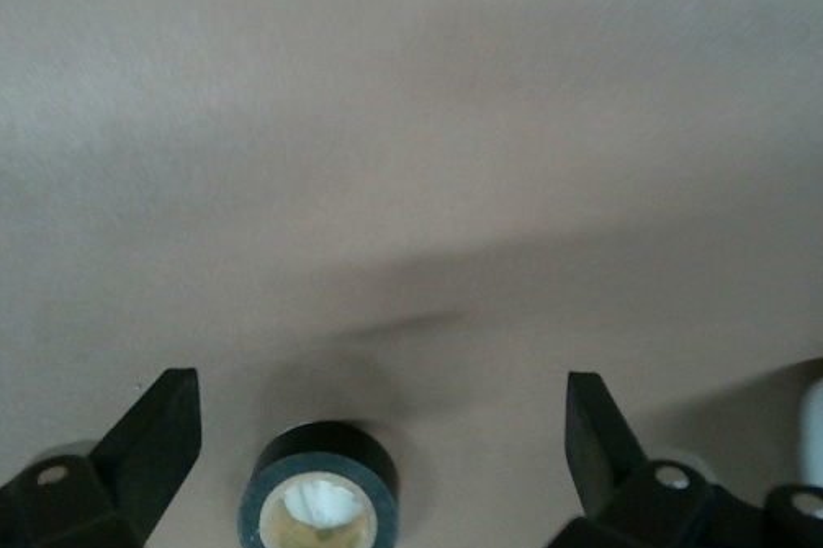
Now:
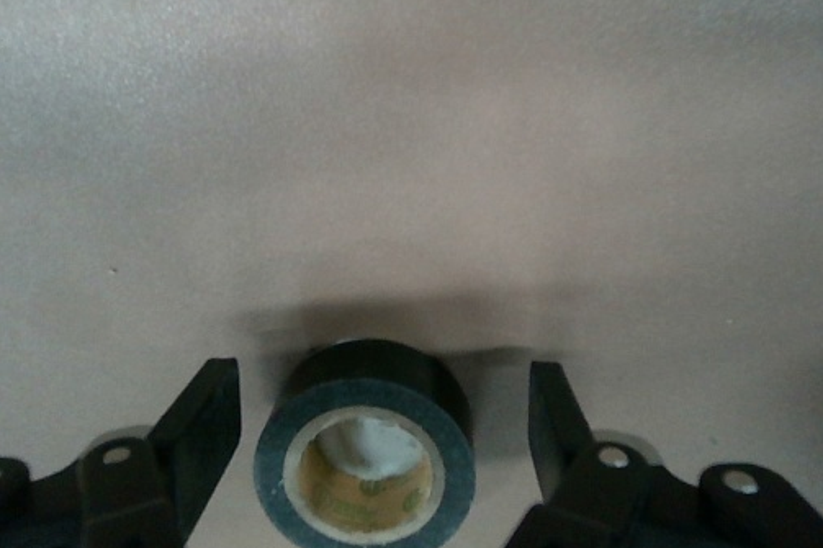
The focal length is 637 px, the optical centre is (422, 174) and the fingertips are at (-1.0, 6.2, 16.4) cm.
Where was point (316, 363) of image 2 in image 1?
[285, 440]
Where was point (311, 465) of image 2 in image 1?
[280, 518]
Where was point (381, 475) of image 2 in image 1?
[332, 524]
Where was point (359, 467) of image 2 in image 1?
[315, 518]
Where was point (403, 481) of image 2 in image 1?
[348, 528]
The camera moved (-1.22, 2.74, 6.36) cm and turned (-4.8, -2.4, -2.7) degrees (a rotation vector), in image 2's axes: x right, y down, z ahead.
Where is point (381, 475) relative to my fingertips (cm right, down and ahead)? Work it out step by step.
In image 1: (332, 524)
Lens distortion: too large to triangulate
Depth by eye ~ 15.7 cm
Right of the camera = (x - centre x) * depth / focal length = (381 - 422) * 15.7 / 637 = -1.0 cm
Down from the camera = (y - centre y) * depth / focal length = (475 - 174) * 15.7 / 637 = 7.4 cm
From the fingertips = (right, down, depth) - fingertips = (-1.0, 7.4, 15.7) - (-1.0, 6.2, 16.4) = (0.0, 1.2, -0.7) cm
Is that point where the fingertips would close? maybe
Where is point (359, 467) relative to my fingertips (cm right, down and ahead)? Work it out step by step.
In image 1: (315, 518)
Lens distortion: too large to triangulate
Depth by eye ~ 15.7 cm
Right of the camera = (x - centre x) * depth / focal length = (359 - 422) * 15.7 / 637 = -1.6 cm
Down from the camera = (y - centre y) * depth / focal length = (467 - 174) * 15.7 / 637 = 7.2 cm
From the fingertips = (right, down, depth) - fingertips = (-1.6, 7.2, 15.7) - (-1.0, 6.2, 16.4) = (-0.6, 1.0, -0.7) cm
Is that point where the fingertips would close? yes
